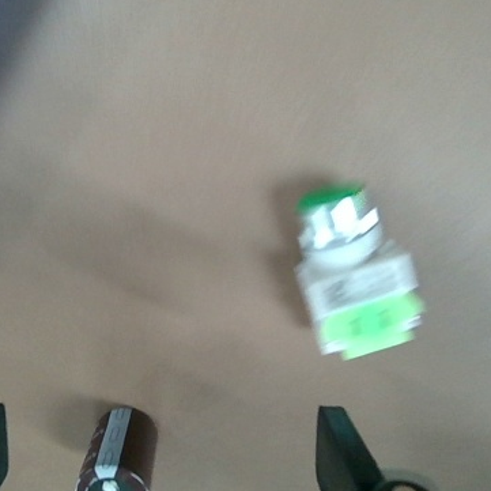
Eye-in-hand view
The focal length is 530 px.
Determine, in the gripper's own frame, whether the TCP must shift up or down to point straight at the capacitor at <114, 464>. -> down
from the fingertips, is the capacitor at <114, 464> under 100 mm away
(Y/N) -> Y
